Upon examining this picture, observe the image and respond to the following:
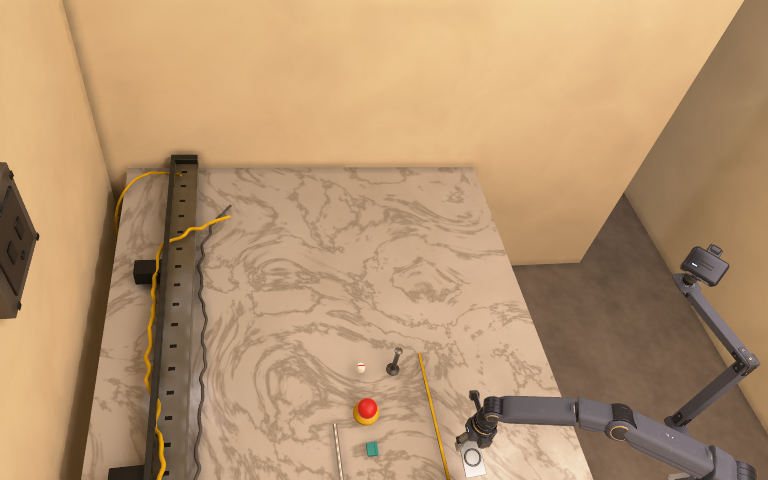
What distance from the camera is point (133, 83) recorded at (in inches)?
82.23

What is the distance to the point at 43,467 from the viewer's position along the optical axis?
5.080 feet

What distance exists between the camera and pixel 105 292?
89.60 inches

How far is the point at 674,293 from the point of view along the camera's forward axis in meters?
3.381

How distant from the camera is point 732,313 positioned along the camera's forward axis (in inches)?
120.18

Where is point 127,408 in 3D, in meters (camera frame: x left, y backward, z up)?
(0.744, -1.738, -0.489)

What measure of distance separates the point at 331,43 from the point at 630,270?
2.266 metres

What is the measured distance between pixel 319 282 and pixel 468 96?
94.9cm

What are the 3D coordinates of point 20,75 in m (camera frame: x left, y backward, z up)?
(0.892, -1.470, 0.404)

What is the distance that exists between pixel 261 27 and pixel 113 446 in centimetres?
137.5

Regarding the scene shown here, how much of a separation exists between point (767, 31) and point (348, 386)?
8.380 feet

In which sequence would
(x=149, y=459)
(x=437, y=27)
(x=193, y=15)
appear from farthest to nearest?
(x=437, y=27) → (x=193, y=15) → (x=149, y=459)

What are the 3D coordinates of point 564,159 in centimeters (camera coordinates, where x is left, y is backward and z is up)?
(-82.9, -275.1, 37.0)

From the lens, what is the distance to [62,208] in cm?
177.4

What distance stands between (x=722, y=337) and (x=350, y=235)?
50.91 inches

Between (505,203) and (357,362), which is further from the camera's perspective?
(505,203)

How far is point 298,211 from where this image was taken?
7.707ft

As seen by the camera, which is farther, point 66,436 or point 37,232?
point 66,436

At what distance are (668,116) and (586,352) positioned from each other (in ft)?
3.932

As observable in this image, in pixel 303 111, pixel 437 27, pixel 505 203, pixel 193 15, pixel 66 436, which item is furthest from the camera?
pixel 505 203

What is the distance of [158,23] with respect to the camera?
1.940m

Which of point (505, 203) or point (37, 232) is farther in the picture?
point (505, 203)

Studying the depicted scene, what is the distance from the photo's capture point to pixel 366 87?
226.5 cm
